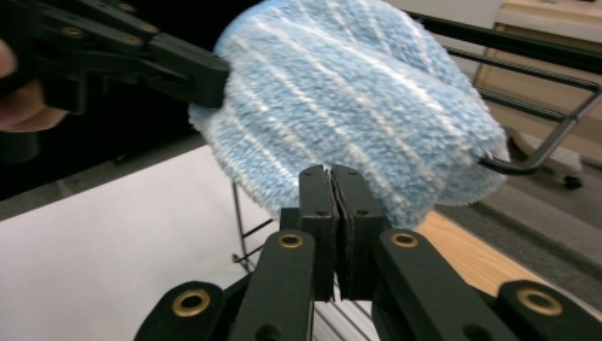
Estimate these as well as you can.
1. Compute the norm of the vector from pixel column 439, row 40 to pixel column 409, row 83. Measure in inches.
52.9in
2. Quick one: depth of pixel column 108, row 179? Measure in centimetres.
144.1cm
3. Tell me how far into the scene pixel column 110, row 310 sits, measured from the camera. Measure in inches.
12.9in
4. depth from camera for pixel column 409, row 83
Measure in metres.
0.116m
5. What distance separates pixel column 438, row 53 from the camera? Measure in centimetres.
13.0cm
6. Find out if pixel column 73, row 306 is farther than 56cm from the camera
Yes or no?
No
